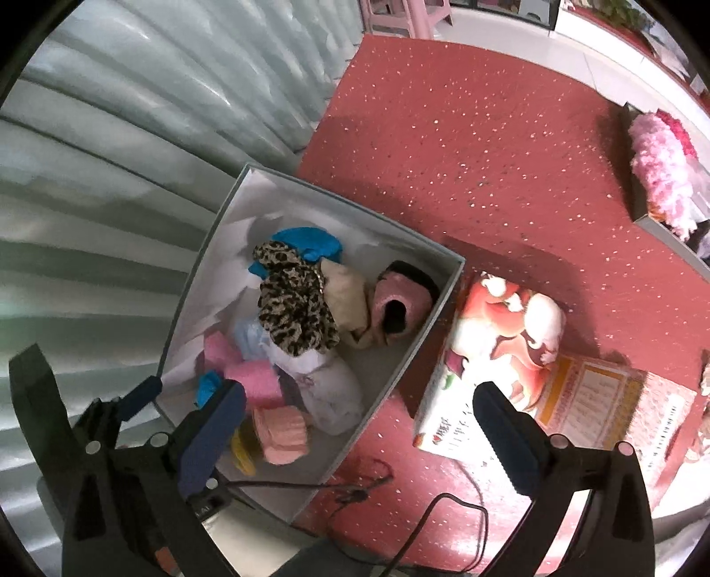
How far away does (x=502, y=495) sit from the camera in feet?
0.71

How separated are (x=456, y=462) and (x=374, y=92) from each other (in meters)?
0.44

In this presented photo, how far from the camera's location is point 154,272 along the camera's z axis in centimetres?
46.7

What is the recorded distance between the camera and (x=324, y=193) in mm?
186

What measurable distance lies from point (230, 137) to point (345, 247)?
548 mm

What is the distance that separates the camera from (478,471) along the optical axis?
227mm

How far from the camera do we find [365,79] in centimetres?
27.5

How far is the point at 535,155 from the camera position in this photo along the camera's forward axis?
0.22m

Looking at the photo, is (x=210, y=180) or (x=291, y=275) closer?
(x=291, y=275)

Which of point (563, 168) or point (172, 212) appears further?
point (172, 212)

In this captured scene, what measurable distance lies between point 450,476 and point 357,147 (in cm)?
37.1

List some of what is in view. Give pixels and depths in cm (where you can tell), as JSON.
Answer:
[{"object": "printed carton", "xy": [502, 320], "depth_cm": 17.5}, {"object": "white box", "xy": [413, 351]}, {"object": "leopard-print cloth", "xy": [293, 302], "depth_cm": 23.4}, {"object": "yellow cuff", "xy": [242, 451]}]

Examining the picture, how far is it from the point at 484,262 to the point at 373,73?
287mm

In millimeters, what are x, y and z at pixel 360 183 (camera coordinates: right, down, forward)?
(4, -125, 271)

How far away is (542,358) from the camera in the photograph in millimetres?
167

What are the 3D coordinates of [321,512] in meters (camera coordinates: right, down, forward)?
(-0.043, 0.259, 0.264)

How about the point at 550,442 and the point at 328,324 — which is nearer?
the point at 550,442

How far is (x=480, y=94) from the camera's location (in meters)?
0.24
